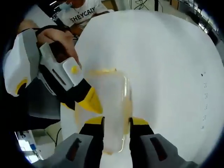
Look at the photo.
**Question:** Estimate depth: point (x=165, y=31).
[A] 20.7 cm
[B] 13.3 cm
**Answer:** A

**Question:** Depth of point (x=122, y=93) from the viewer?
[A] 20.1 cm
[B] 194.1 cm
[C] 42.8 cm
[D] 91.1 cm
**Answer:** A

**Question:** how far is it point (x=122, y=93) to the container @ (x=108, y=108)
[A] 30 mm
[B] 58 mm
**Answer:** B

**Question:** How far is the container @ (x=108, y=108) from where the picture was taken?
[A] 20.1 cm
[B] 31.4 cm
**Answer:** A

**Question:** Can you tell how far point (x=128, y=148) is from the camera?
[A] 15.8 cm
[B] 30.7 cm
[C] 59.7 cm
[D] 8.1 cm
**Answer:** A

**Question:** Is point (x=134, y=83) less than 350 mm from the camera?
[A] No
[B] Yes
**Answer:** B

